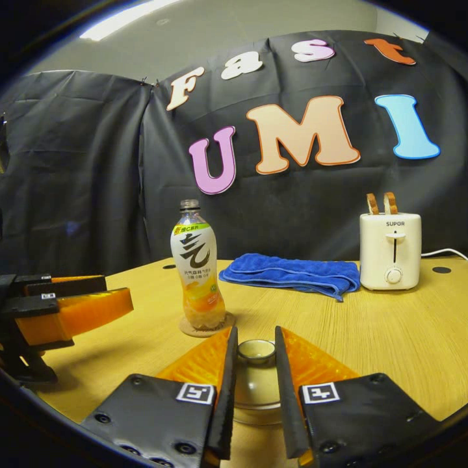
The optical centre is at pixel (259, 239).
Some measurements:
- Where would the bottle be in the camera's coordinate system (x right, y up, z backward)? Give x, y, z in cm.
= [-7.8, -0.5, -23.6]
